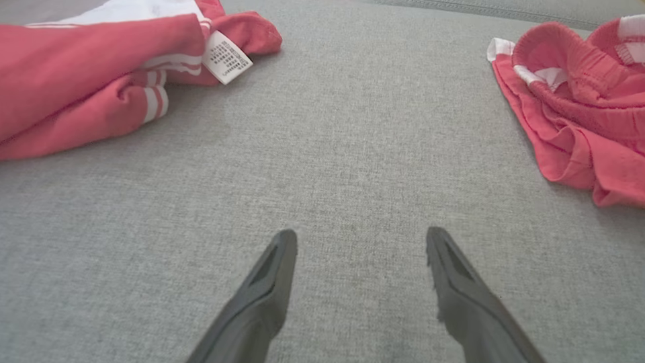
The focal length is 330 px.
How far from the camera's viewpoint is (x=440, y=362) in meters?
0.11

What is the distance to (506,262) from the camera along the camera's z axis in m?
0.14

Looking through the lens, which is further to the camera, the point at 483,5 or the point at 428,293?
the point at 483,5

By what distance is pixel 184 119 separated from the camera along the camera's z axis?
8.17 inches

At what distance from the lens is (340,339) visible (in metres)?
0.12

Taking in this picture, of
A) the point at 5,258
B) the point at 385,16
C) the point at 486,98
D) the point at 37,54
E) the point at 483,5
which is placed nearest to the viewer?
the point at 5,258

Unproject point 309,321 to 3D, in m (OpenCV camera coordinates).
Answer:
(-0.005, 0.055, 0.127)

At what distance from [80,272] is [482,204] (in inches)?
7.29

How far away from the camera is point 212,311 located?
13.2 centimetres

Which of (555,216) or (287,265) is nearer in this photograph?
(287,265)

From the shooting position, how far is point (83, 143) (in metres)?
0.19

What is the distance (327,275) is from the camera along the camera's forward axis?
0.14 meters

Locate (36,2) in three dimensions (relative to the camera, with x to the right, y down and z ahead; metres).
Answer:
(-1.098, -0.689, 1.381)

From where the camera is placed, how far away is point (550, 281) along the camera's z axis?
0.13 meters

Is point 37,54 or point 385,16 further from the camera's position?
point 385,16

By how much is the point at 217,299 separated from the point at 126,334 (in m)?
0.04

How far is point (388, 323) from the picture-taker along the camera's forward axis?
0.407ft

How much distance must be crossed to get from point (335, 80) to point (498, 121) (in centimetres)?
11.1

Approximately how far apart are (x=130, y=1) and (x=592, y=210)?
34.1 centimetres

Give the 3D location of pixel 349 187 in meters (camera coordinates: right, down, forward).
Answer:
(0.014, 0.003, 0.167)

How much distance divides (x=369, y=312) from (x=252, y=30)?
0.21m

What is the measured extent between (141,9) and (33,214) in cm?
16.2

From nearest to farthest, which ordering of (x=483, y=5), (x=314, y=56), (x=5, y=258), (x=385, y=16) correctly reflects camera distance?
(x=5, y=258) < (x=314, y=56) < (x=385, y=16) < (x=483, y=5)
